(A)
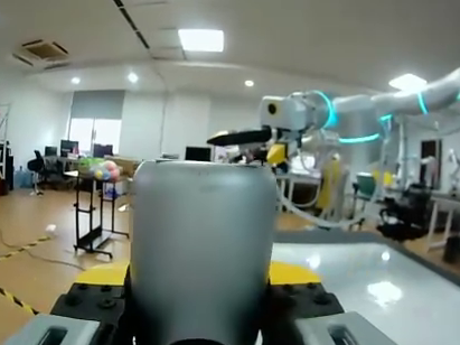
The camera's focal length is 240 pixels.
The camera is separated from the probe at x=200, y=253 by 0.07 metres.
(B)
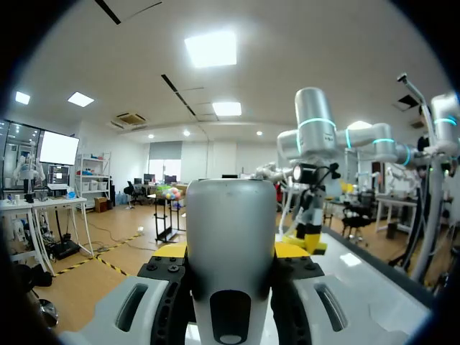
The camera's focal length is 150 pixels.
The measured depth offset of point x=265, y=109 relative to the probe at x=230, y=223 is 3.16 metres.
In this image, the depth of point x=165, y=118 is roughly 3.62 metres.
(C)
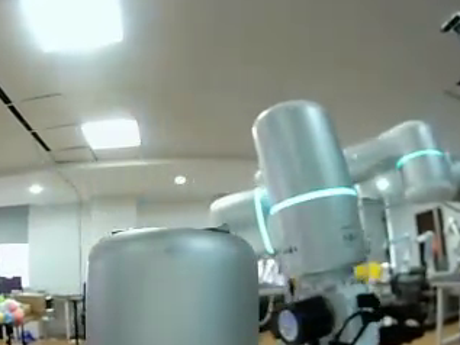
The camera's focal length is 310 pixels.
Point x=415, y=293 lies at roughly 2.50 metres from the camera.
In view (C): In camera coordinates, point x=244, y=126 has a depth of 3.61 metres.
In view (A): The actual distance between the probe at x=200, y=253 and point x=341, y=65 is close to 4.14 metres.
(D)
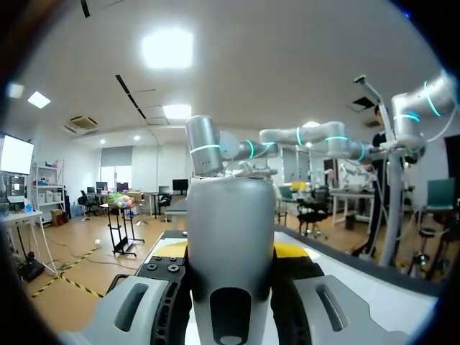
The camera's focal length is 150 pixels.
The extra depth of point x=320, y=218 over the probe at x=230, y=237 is 2.14 metres.
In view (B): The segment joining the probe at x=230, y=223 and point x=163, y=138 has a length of 5.71 metres.
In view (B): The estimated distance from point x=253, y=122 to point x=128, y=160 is 4.57 metres.
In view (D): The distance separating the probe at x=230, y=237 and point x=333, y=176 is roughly 6.00 metres.
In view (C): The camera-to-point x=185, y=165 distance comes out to 4.41 metres.
